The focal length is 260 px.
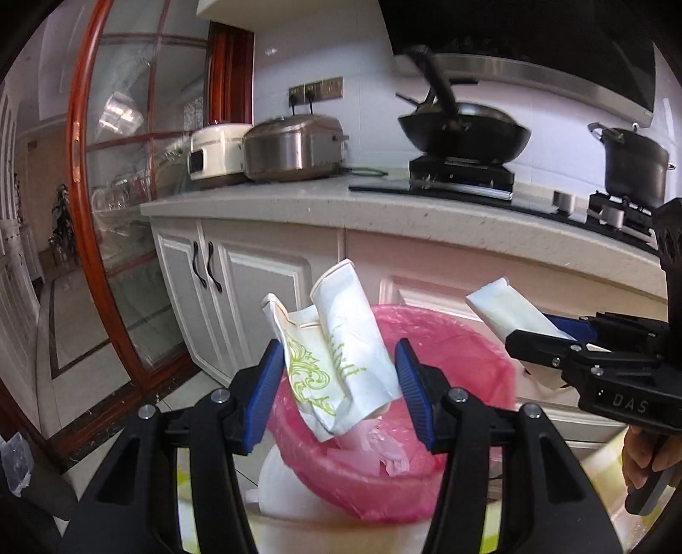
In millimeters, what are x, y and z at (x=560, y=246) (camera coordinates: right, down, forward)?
(239, -37, 208)

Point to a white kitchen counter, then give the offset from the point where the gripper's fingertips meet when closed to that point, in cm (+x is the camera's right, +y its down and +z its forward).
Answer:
[384, 204], offset (5.3, -12.5, 17.0)

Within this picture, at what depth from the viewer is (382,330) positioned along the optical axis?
0.333m

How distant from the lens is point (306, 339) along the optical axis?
0.127m

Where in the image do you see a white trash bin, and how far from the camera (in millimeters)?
(384, 482), 132 millimeters

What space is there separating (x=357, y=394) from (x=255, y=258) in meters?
0.442

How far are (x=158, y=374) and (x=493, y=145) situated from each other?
56.46 inches

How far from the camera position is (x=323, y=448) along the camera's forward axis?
164 millimetres

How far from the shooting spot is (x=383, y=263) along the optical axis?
361 mm

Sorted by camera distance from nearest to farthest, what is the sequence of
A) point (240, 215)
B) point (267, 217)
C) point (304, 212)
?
point (304, 212), point (267, 217), point (240, 215)

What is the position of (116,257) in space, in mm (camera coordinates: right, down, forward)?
(-880, -93, 756)

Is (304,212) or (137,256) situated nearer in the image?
(304,212)

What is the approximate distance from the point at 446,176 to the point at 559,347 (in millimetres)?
438

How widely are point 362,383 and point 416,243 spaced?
25.0 cm

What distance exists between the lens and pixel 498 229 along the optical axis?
24.3cm

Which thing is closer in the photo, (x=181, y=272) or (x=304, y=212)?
(x=304, y=212)

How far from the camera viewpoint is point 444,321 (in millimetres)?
301

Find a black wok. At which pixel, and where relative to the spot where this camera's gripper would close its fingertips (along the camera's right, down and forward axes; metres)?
(465, 131), offset (0.221, -0.296, 0.240)

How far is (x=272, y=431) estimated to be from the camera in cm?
17.9

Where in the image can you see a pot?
(634, 162)

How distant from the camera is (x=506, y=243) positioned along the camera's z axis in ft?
0.796
